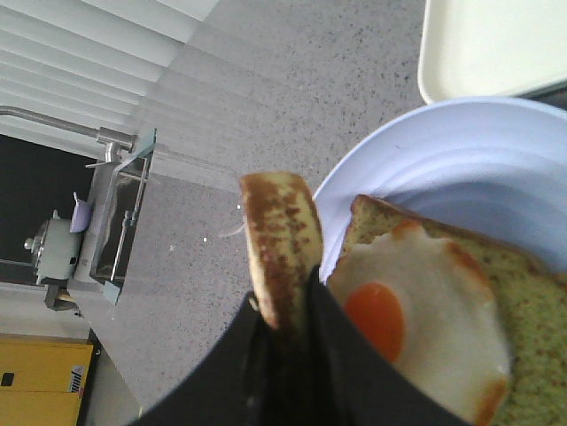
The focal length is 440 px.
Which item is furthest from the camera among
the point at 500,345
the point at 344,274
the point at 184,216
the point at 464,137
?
the point at 184,216

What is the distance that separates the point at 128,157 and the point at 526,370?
1.070 m

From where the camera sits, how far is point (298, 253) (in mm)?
105

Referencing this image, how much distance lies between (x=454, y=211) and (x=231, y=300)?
235mm

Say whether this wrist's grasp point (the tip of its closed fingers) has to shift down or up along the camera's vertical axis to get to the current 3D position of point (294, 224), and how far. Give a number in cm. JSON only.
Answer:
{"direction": "up", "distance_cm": 2.7}

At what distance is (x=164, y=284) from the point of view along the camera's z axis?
57.4cm

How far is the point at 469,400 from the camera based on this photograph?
0.470ft

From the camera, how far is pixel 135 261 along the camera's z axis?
0.752 metres

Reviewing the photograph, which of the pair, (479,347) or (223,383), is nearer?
(223,383)

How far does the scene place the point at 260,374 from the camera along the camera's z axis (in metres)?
0.083

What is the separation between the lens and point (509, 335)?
0.145 metres

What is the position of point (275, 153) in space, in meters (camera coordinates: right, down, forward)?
(-0.004, -0.042, 0.380)

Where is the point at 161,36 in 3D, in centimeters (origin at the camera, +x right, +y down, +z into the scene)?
(-22.1, -30.7, 81.4)

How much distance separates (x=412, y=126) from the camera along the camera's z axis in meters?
0.207

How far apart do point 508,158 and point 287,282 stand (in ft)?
0.409

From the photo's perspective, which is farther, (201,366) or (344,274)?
(344,274)

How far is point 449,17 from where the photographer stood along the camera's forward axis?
0.240 metres

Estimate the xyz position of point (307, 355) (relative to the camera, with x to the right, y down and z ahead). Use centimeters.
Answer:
(0.6, 3.4, 9.7)

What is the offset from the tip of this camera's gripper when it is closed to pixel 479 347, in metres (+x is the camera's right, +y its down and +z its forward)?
(0.064, 0.016, 0.031)

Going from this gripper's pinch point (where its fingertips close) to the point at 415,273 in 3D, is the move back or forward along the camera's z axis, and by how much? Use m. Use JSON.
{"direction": "forward", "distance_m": 0.059}

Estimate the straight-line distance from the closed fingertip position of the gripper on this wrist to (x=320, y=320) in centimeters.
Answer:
2.5

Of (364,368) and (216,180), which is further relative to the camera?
(216,180)

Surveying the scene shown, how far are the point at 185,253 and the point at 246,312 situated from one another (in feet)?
1.457

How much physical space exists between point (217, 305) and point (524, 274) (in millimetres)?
305

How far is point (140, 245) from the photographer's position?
754 millimetres

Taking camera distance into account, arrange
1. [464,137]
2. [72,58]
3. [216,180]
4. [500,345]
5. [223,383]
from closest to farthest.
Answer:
[223,383] → [500,345] → [464,137] → [216,180] → [72,58]

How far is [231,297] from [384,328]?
0.228m
